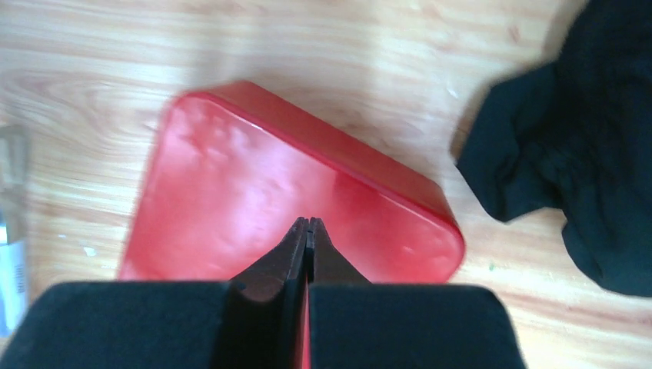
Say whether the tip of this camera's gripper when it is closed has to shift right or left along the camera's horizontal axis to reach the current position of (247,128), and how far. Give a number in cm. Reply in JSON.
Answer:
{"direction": "left", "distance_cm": 3.3}

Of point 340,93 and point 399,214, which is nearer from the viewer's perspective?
point 399,214

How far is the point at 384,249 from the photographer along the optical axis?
0.18 metres

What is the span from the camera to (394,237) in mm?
178

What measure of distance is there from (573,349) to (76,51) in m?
0.45

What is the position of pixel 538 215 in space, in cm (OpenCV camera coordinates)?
(15.3, 2.3, 23.2)

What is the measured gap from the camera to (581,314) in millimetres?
255

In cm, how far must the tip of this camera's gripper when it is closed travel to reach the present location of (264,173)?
4.4

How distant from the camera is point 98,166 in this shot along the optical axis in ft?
0.90

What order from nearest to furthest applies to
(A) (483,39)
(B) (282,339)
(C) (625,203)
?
(B) (282,339) → (C) (625,203) → (A) (483,39)

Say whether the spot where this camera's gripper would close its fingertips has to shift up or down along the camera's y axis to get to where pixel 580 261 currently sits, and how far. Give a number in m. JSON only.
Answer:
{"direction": "down", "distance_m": 0.029}

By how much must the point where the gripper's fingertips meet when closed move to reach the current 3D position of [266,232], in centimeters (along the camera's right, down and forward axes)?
(-2.6, 0.9, 4.0)

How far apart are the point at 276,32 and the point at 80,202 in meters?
0.23

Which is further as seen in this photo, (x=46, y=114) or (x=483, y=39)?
(x=46, y=114)

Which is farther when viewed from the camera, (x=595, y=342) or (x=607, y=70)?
(x=595, y=342)

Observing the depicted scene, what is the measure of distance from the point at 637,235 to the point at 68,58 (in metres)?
0.37

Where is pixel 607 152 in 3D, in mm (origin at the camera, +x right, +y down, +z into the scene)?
(136, -14, 156)

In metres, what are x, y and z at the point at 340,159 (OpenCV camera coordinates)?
(0.010, -0.012, 0.177)

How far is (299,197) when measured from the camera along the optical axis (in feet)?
0.58

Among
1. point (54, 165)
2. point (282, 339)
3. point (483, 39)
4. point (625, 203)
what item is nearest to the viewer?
point (282, 339)

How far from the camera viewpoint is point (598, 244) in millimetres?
172

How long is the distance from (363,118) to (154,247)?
0.16 metres

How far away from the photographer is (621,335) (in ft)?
0.84

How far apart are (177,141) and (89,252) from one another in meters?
0.21

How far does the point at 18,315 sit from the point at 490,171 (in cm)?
45.6

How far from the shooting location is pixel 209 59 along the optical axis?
227 millimetres

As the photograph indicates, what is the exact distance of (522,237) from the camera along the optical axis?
0.24 m
